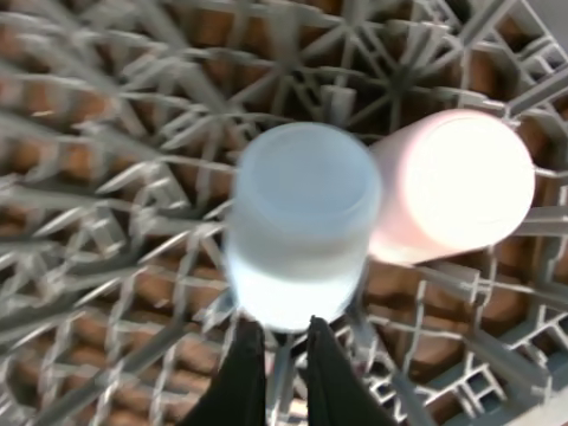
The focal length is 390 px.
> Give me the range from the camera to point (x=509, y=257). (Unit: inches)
Maybe 9.8 in.
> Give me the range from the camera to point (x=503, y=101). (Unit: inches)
Maybe 9.8 in.
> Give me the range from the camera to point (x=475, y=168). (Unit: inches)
Maybe 5.9 in.
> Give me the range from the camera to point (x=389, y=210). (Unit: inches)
Maybe 6.3 in.
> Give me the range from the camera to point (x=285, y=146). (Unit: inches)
Maybe 6.0 in.
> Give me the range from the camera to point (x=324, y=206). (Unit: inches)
Maybe 5.7 in.
